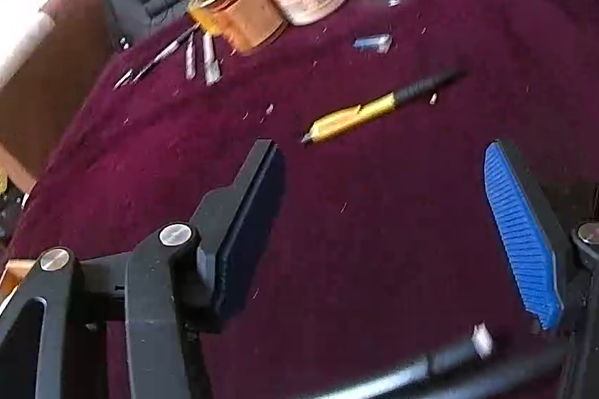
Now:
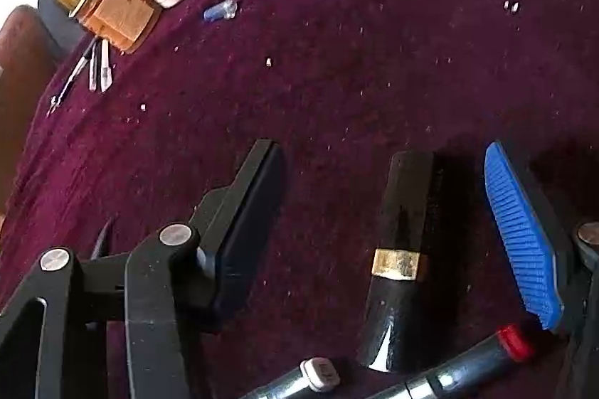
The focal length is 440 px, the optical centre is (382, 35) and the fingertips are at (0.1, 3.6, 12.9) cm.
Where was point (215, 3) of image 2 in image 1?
[367, 34]
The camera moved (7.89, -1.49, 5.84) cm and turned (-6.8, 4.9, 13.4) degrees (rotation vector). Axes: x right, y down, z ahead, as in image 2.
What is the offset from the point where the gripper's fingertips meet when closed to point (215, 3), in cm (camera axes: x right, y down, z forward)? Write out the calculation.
In image 1: (367, 34)
Lens distortion: too large to triangulate
Depth by eye: about 34.0 cm
Right of the camera: about -13.6 cm
Down from the camera: about -2.6 cm
From the fingertips = (right, down, depth) - fingertips = (-13.6, -2.6, 34.0) - (0.1, 3.6, 12.9) = (-13.7, -6.2, 21.1) cm
Is that point where the fingertips would close? no
